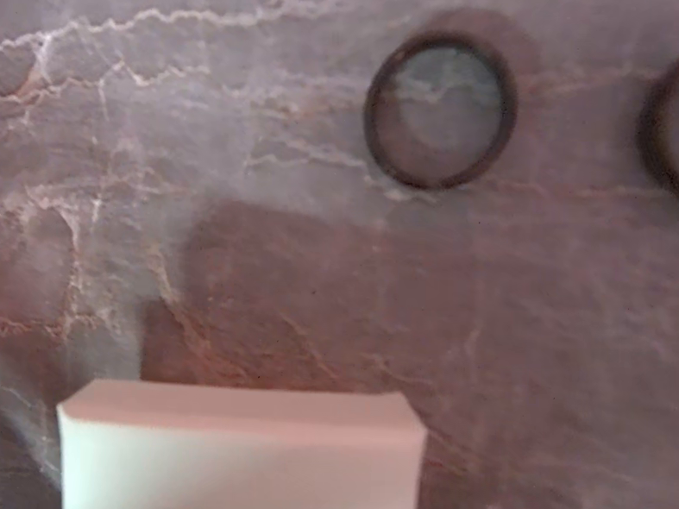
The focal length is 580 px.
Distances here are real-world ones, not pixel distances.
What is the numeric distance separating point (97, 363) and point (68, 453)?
0.048 meters

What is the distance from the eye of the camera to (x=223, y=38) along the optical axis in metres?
0.111

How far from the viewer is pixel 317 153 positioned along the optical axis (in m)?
0.111

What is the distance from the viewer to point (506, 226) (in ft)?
0.357

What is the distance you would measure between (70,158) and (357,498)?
86 mm

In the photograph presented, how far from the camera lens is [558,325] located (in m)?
0.109

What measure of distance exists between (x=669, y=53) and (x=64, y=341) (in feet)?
0.394

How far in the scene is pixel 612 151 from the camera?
0.348ft

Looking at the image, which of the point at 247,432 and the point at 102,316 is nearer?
the point at 247,432

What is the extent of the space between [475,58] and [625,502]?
76 millimetres

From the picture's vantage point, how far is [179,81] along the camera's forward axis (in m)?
0.112

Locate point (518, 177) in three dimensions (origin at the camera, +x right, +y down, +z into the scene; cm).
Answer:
(2.8, -1.1, 10.8)

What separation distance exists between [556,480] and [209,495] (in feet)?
0.220

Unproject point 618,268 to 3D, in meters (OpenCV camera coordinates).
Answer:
(0.044, 0.003, 0.108)

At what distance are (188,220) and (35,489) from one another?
0.241 ft

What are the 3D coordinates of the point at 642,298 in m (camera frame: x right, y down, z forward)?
(0.048, 0.008, 0.108)

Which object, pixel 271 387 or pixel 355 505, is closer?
pixel 355 505

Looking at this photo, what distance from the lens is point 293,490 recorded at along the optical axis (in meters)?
0.076

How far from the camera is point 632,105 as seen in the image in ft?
0.345

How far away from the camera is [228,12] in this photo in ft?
0.361

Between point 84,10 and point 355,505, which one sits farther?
point 84,10
